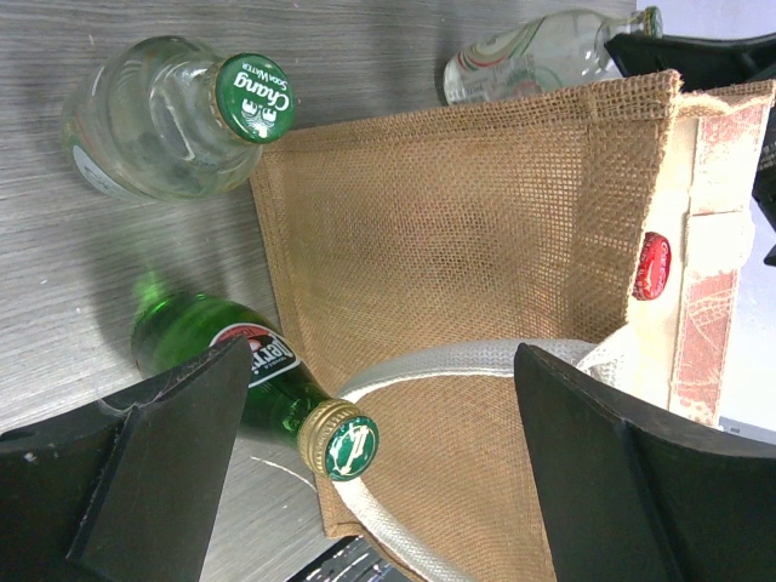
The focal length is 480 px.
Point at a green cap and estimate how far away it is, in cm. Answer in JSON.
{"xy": [255, 96], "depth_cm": 14.4}
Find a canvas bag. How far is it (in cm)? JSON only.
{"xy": [445, 224], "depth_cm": 22.4}
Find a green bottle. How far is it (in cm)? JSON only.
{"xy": [289, 411], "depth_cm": 18.5}
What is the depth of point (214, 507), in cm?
12.1
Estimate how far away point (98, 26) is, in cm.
25.3
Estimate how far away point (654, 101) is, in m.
0.140
